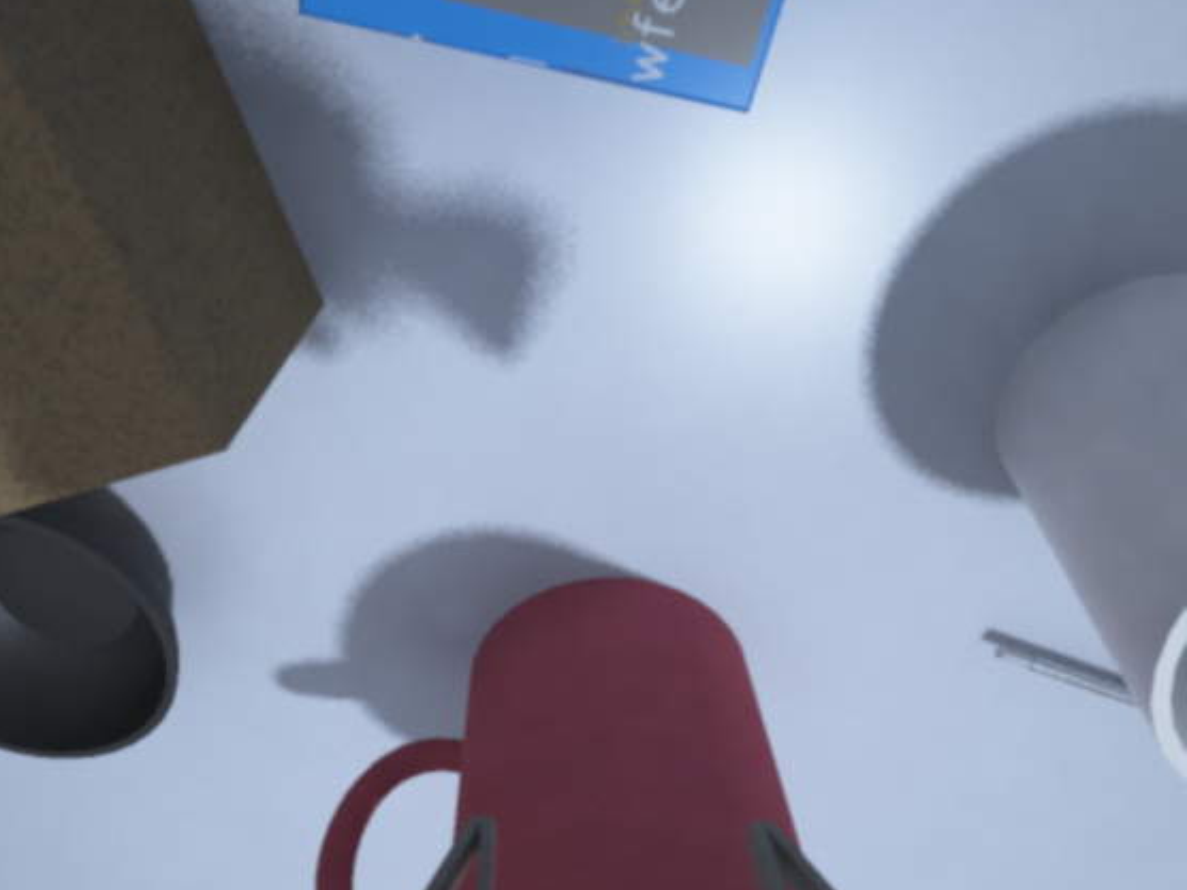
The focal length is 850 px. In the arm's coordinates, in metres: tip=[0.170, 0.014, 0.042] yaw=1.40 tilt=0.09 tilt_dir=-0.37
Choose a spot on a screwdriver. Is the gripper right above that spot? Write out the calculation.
Screwdriver: at (1066, 675)
Going straight down, the gripper lands at: (585, 437)
Offset right in the image: about 0.144 m
Offset up in the image: about -0.072 m
Image right, in the arm's axes = (cos(yaw), sin(yaw)) = (cos(1.40), sin(1.40)) = (0.170, 0.985)
Image up, in the arm's axes = (-sin(yaw), cos(yaw)) = (-0.985, 0.170)
Move = offset right * image right + offset up * image up = 0.144 * (0.170, 0.985) + (-0.072) * (-0.985, 0.170) = (0.095, 0.130) m
Goal = tip + move = (0.170, 0.014) + (0.095, 0.130) = (0.265, 0.144) m
Length of the move = sqrt(0.095^2 + 0.130^2) = 0.161 m
Lined up (within 0.02 m)? 0.161 >= 0.02, so no
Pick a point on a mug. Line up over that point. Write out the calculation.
Mug: at (598, 816)
Going straight down, the gripper lands at: (585, 437)
Offset right in the image: about 0.001 m
Offset up in the image: about -0.047 m
Image right, in the arm's axes = (cos(yaw), sin(yaw)) = (cos(1.40), sin(1.40)) = (0.170, 0.985)
Image up, in the arm's axes = (-sin(yaw), cos(yaw)) = (-0.985, 0.170)
Move = offset right * image right + offset up * image up = 0.001 * (0.170, 0.985) + (-0.047) * (-0.985, 0.170) = (0.046, -0.007) m
Goal = tip + move = (0.170, 0.014) + (0.046, -0.007) = (0.216, 0.007) m
Length of the move = sqrt(0.046^2 + (-0.007)^2) = 0.047 m
Already lined up (within 0.02 m)? 0.047 >= 0.02, so no
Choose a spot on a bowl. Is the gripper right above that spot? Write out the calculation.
Bowl: at (22, 632)
Going straight down, the gripper lands at: (585, 437)
Offset right in the image: about -0.172 m
Offset up in the image: about -0.068 m
Image right, in the arm's axes = (cos(yaw), sin(yaw)) = (cos(1.40), sin(1.40)) = (0.170, 0.985)
Image up, in the arm's axes = (-sin(yaw), cos(yaw)) = (-0.985, 0.170)
Move = offset right * image right + offset up * image up = -0.172 * (0.170, 0.985) + (-0.068) * (-0.985, 0.170) = (0.038, -0.181) m
Goal = tip + move = (0.170, 0.014) + (0.038, -0.181) = (0.208, -0.167) m
Length of the move = sqrt(0.038^2 + (-0.181)^2) = 0.185 m
Lined up (within 0.02 m)? 0.185 >= 0.02, so no
